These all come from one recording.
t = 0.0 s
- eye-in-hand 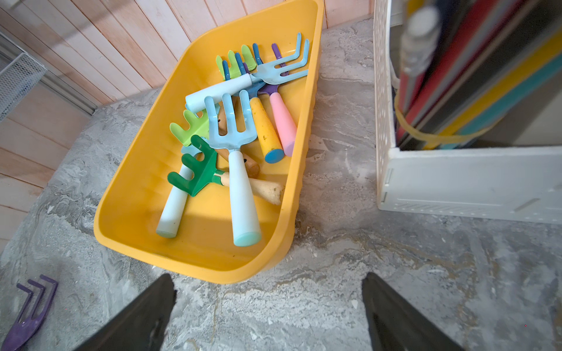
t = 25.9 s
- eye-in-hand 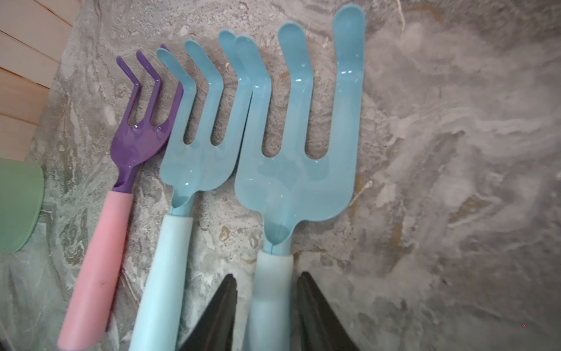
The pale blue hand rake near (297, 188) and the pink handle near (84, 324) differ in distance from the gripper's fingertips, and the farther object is the pink handle.
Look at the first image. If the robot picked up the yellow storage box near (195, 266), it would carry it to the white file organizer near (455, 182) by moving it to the right in the frame.
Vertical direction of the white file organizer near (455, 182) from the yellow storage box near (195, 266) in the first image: up
